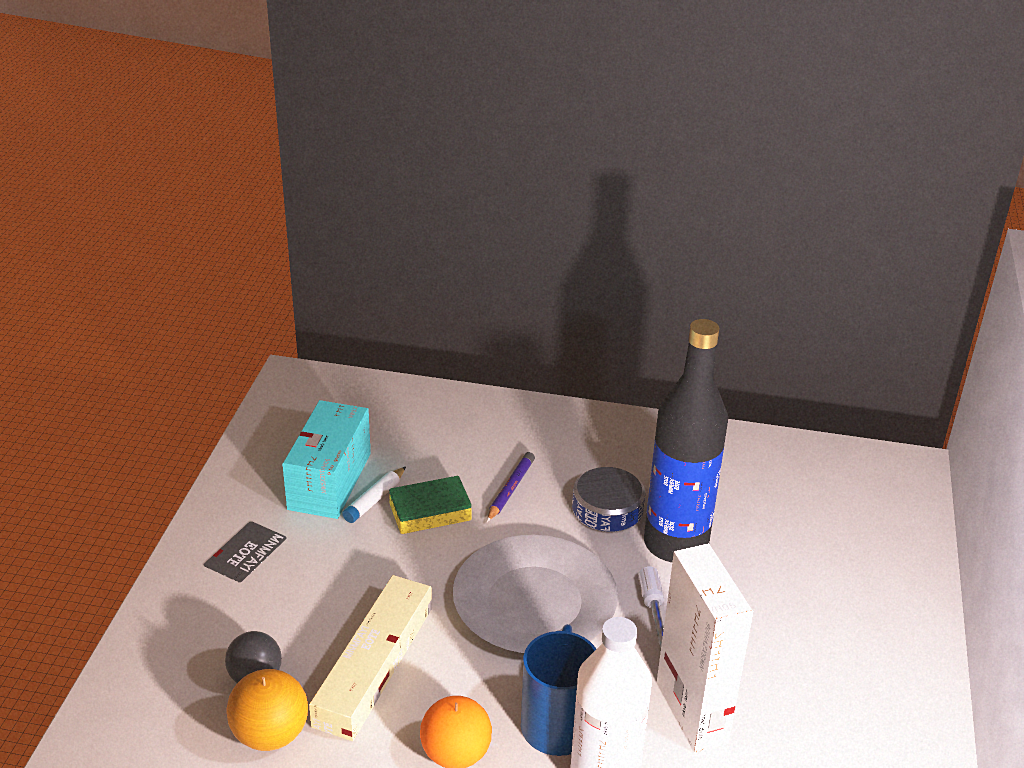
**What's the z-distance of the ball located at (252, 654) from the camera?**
around 1.35m

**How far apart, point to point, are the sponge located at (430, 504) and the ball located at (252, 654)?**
around 0.31m

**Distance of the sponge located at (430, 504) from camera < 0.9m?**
no

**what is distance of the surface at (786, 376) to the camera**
around 1.86m

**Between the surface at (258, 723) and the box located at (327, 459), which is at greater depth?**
the box located at (327, 459)

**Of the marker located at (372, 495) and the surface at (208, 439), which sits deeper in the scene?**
the surface at (208, 439)

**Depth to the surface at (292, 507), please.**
around 1.60m

